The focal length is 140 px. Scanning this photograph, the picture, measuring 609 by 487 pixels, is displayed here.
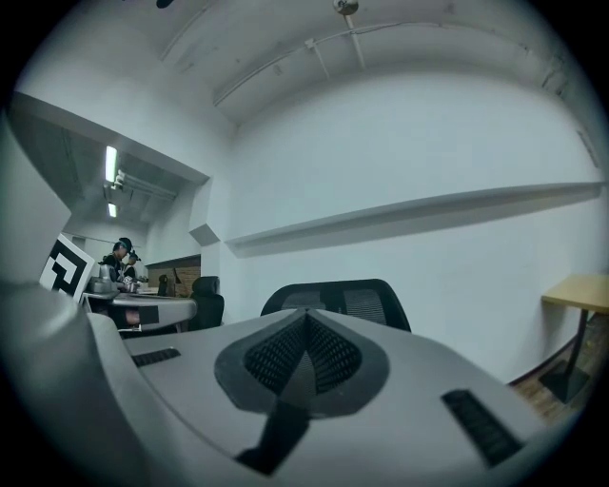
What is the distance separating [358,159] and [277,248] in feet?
2.647

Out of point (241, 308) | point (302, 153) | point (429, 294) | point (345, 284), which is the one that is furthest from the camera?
point (241, 308)

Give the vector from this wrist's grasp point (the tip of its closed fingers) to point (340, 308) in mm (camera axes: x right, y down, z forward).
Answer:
(87, 109, 213)

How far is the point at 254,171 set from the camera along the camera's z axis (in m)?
1.108

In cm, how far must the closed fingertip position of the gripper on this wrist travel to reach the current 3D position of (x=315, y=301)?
27.0

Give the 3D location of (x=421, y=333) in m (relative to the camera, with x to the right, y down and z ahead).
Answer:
(0.616, 0.499, 0.570)

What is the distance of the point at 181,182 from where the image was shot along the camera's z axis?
201.8cm

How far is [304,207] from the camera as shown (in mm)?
847

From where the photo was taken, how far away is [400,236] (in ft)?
2.345

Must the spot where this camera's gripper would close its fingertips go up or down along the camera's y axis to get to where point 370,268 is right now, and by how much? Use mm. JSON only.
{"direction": "down", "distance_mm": 103}

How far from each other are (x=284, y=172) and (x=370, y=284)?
36.82 inches

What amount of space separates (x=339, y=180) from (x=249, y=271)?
97.4cm

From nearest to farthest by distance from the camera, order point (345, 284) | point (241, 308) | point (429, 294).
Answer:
point (345, 284) < point (429, 294) < point (241, 308)

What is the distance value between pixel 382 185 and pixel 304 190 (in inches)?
17.58

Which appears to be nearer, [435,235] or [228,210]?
[435,235]

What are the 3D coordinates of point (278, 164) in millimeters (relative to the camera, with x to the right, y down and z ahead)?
(-216, -585, 1003)

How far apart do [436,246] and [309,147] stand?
3.294 feet

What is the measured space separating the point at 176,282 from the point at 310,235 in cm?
215.7

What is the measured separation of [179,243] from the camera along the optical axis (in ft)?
5.687

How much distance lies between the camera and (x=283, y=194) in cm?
93.3

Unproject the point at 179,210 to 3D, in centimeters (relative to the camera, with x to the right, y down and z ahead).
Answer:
(-214.8, -51.2, 192.5)

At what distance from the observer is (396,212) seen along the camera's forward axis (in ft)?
2.409

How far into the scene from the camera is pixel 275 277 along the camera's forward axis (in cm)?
102.3

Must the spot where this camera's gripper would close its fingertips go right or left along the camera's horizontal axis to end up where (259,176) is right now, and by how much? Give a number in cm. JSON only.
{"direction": "left", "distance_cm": 37.6}

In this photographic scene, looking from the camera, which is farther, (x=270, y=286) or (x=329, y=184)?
(x=270, y=286)

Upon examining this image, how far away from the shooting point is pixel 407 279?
2.175ft

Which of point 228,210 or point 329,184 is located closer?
point 329,184
